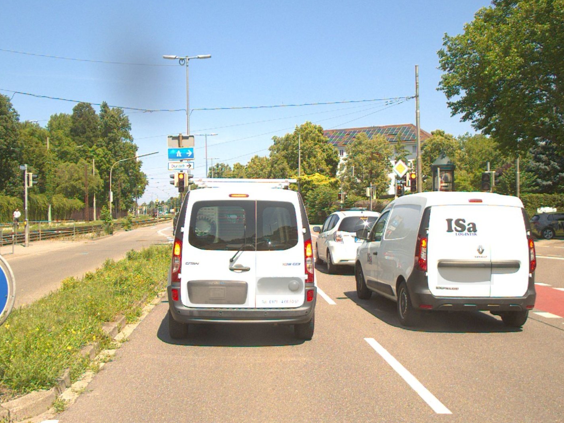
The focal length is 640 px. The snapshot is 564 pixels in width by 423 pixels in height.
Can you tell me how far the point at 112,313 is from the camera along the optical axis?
8225mm

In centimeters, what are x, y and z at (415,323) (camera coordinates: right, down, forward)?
(180, 144, 877)

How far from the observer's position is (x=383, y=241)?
33.9ft

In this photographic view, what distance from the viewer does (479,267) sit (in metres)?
8.34

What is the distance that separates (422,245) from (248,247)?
255cm

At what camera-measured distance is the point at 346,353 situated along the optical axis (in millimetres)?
7055

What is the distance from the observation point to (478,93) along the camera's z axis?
44638 mm

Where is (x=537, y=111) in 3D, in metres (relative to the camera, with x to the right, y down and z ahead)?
(19.07, -7.12, 48.87)

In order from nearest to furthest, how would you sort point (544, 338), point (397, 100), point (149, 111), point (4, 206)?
point (544, 338)
point (149, 111)
point (397, 100)
point (4, 206)

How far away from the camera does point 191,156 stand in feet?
94.9

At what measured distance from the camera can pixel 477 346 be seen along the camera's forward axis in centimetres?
752

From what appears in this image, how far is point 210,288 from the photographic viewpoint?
7.25 m

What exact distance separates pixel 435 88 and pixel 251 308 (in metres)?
39.8

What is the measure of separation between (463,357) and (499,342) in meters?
1.01

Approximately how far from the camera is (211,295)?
23.8 ft

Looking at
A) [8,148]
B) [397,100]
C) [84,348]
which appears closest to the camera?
[84,348]

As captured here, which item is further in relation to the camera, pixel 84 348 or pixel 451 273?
pixel 451 273

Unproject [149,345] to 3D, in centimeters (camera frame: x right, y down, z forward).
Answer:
(-150, 145, 727)

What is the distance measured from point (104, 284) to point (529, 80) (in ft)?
146

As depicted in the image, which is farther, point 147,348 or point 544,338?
point 544,338

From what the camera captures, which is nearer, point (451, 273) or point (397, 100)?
point (451, 273)

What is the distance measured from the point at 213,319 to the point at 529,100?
45.1 metres

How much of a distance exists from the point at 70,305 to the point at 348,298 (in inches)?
194
